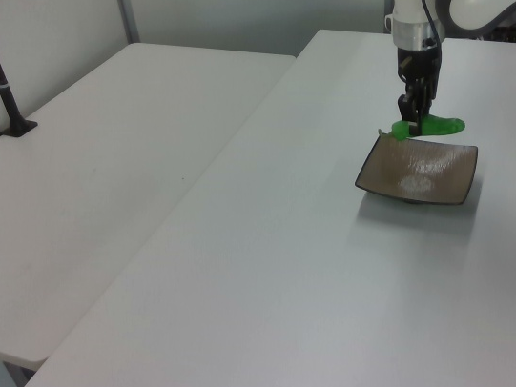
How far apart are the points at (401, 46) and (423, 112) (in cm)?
17.2
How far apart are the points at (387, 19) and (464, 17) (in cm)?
23.3
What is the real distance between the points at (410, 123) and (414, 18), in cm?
21.0
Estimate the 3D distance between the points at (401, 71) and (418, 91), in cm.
4.7
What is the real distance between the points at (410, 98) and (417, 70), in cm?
5.0
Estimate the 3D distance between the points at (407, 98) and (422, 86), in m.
0.044
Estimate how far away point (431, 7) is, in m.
0.941
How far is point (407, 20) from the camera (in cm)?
95.7
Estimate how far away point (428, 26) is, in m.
0.955
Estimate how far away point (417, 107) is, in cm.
106.5
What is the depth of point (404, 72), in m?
1.027
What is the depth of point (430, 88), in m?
1.072
